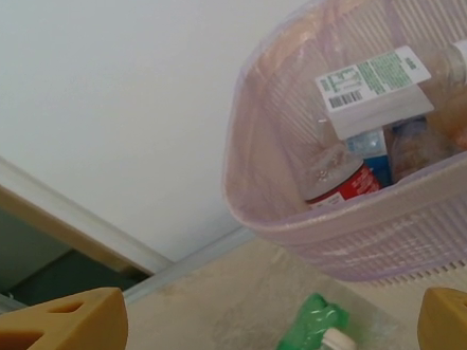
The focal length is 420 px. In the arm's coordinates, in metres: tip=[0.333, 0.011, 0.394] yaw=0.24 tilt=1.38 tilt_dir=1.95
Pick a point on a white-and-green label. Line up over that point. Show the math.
White-and-green label: pixel (373, 91)
Spot straight below the gripper: below the image
Offset right in the image ≈ 0.004 m
Offset up in the image ≈ 0.266 m
Image right, in the arm's axes = (cos(yaw), sin(yaw)) = (cos(0.24), sin(0.24)) = (0.971, 0.238)
Image up, in the arm's axes = (-sin(yaw), cos(yaw)) = (-0.238, 0.971)
Move = offset right * image right + offset up * image up = 0.004 * (0.971, 0.238) + 0.266 * (-0.238, 0.971) = (-0.059, 0.259) m
Goal = tip + move = (0.333, 0.011) + (-0.059, 0.259) = (0.274, 0.270) m
Distance to move = sqrt((-0.059)^2 + 0.259^2) = 0.266 m
Already lined up (within 0.02 m)? 0.266 >= 0.02, so no
